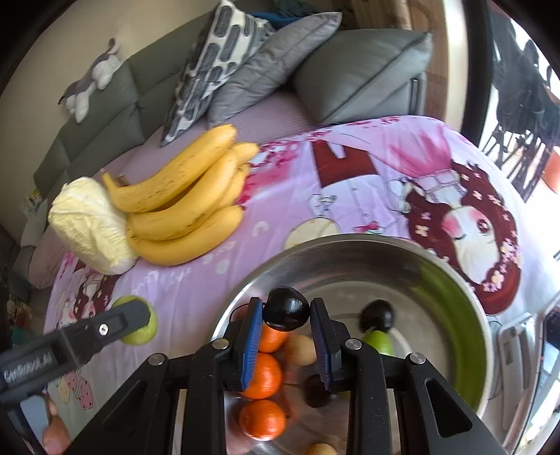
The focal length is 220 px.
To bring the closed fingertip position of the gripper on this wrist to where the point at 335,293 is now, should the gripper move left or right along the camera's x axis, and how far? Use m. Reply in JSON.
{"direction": "right", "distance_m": 0.045}

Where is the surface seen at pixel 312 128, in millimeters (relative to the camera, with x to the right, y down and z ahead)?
(54, -224, 360)

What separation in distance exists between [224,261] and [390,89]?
410 mm

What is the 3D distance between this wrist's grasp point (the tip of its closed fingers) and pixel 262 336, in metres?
0.045

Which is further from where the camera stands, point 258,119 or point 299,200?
point 258,119

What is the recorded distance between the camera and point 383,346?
0.409 ft

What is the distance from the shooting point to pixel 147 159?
0.495 metres

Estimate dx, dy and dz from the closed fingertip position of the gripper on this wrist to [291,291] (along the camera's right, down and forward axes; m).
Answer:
(0.003, -0.011, -0.006)

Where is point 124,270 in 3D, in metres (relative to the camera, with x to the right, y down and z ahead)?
(-0.249, 0.037, 0.269)

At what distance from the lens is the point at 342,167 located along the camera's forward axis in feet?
0.872

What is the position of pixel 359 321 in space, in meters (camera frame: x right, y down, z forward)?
(0.060, 0.059, 0.156)

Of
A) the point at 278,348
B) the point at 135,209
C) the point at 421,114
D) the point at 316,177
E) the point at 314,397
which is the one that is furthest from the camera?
the point at 421,114

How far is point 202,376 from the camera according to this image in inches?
2.39

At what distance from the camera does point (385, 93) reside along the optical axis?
293 millimetres

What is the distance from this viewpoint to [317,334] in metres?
0.093

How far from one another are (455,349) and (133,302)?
0.240 meters

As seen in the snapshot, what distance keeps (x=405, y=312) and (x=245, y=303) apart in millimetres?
138

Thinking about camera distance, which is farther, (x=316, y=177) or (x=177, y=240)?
(x=316, y=177)

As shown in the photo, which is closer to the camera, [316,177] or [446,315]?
[446,315]

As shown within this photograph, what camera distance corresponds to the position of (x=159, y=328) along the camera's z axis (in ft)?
0.697

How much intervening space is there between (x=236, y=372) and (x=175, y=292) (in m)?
0.202

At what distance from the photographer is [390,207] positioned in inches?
8.33

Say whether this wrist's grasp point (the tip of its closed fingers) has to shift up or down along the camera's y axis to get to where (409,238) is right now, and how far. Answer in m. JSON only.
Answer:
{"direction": "up", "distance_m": 0.044}

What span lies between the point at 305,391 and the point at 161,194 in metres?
0.241

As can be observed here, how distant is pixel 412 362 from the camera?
2.46 inches

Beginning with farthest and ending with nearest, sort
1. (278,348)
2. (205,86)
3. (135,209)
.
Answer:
(205,86)
(135,209)
(278,348)

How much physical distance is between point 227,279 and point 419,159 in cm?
29.1
